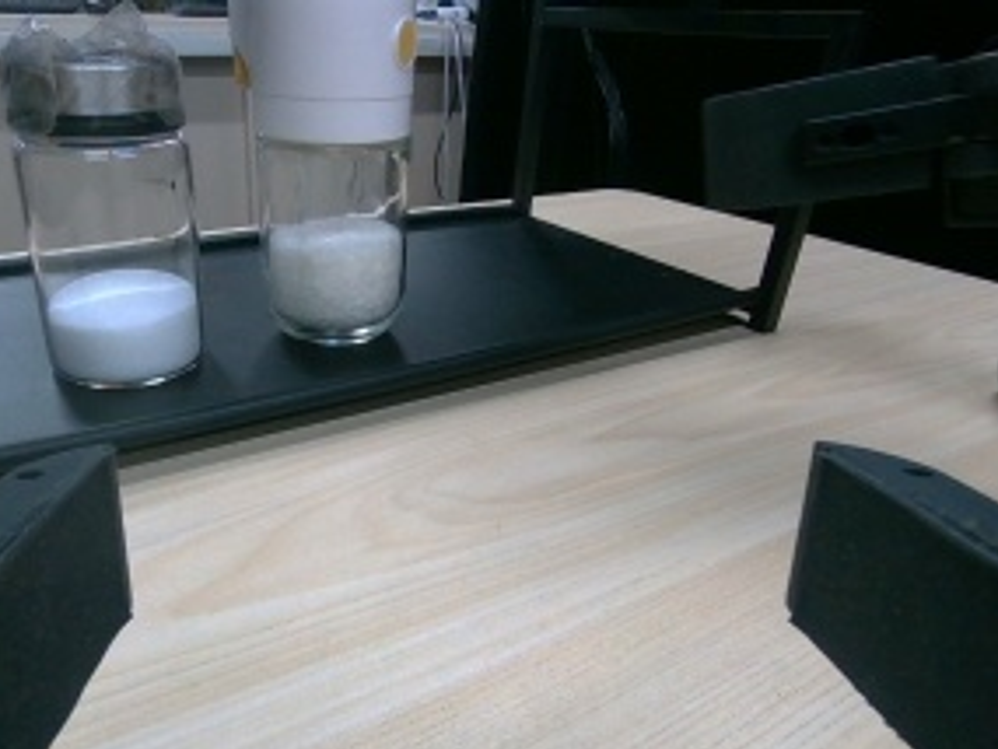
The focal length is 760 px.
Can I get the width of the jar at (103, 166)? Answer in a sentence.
A gripper closing on the jar at (103, 166) needs an opening of about 2.1 in.

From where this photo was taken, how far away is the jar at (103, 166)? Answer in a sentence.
Measured from the camera, the jar at (103, 166) is 9.3 in away.

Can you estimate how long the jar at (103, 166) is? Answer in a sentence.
The physical length of the jar at (103, 166) comes to roughly 4.2 in.

